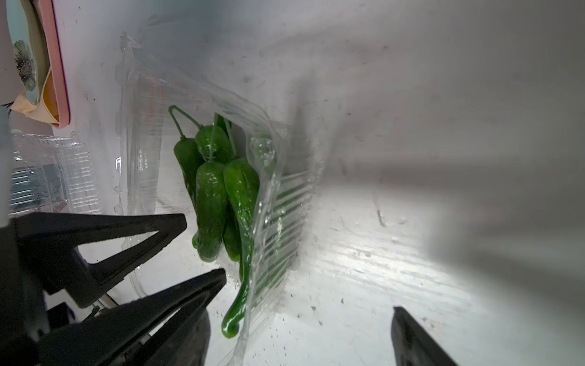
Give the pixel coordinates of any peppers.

[215, 200]

